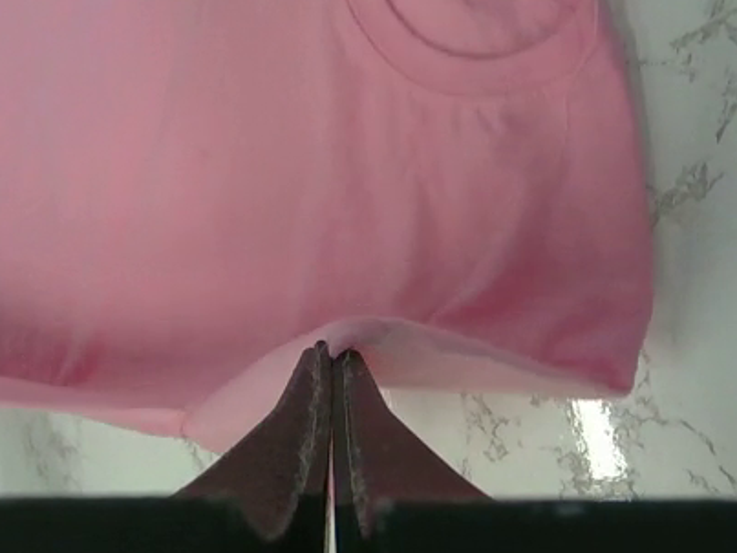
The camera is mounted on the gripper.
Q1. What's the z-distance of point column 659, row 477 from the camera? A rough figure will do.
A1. around 30 centimeters

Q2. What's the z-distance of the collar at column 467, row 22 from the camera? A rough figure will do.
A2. around 30 centimeters

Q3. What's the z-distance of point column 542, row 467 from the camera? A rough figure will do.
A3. around 33 centimeters

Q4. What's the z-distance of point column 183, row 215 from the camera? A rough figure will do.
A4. around 42 centimeters

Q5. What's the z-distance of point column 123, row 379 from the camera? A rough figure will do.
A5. around 47 centimeters

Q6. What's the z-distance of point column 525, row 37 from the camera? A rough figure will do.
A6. around 29 centimeters

